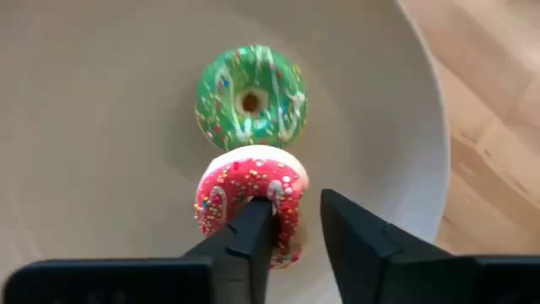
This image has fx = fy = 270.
Question: Which direction in the image, down or up, should the pink sprinkled donut at pixel <245, 198> be moved toward the beige plate at pixel <100, 127>? Return JSON.
Answer: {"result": "up"}

Question: Measured against the beige plate at pixel <100, 127>, does the pink sprinkled donut at pixel <245, 198> sit left or right in the frame? Return JSON.
Answer: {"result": "right"}

Question: quick one: in the image, would the pink sprinkled donut at pixel <245, 198> go down or up to get to the green donut at pixel <251, 96>? Return JSON.
Answer: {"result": "up"}

Question: Compared with the beige plate at pixel <100, 127>, is the green donut at pixel <251, 96> on the right or the left in the picture? Return JSON.
Answer: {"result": "right"}

